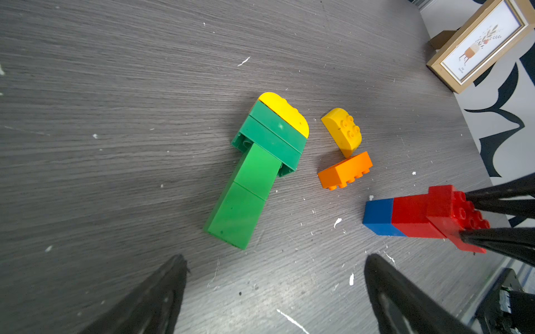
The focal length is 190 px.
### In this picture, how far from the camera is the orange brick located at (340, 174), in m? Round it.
About 0.20 metres.

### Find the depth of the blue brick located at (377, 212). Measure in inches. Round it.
About 9 inches.

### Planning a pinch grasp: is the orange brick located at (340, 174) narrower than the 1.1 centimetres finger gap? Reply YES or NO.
NO.

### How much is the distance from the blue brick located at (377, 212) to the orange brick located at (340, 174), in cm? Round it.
About 8 centimetres.

